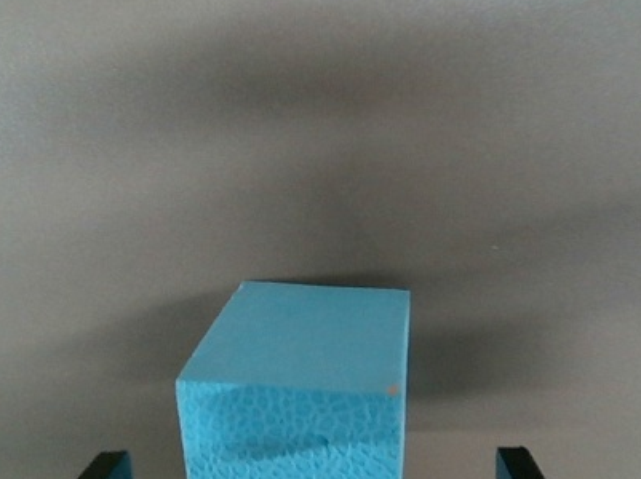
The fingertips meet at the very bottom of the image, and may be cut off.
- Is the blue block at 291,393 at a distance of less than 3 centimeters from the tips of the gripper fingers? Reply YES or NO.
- YES
